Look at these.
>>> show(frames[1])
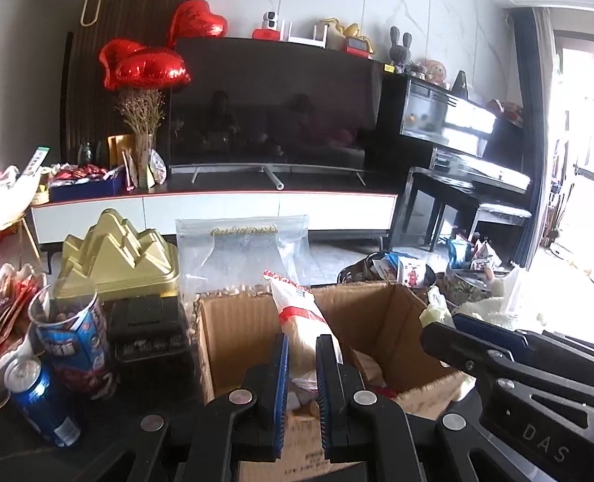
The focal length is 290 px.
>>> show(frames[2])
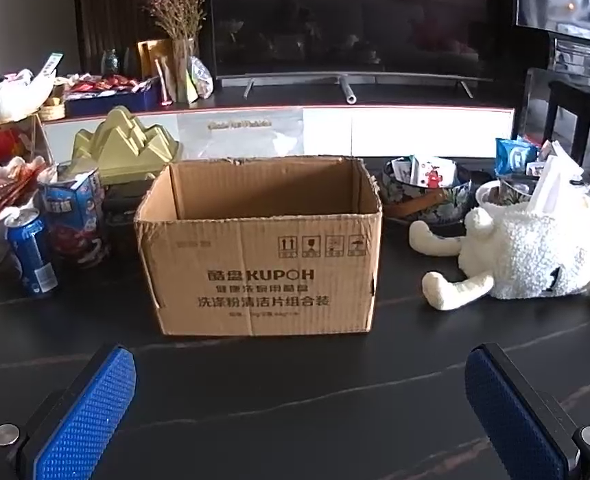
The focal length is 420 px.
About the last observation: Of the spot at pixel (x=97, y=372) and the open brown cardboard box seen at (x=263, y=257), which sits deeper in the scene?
Farther: the open brown cardboard box seen at (x=263, y=257)
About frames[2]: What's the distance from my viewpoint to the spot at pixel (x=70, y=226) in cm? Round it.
Approximately 53 centimeters.
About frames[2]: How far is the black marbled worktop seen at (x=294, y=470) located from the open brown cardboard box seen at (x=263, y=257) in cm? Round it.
My estimate is 20 centimeters.
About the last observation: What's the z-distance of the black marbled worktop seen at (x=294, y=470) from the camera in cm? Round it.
That's 32 centimeters.
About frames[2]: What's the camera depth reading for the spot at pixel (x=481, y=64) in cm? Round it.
Close to 165 centimeters.
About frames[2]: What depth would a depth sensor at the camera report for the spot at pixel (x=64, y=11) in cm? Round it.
The camera is 299 centimeters from the spot at pixel (x=64, y=11).
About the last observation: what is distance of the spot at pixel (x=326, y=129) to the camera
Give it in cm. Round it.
Somewhere near 154 centimeters.
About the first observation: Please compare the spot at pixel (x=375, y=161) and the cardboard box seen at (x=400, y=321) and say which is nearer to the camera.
The cardboard box seen at (x=400, y=321), by the look of it.
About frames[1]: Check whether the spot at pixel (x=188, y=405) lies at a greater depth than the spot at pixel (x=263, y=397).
yes
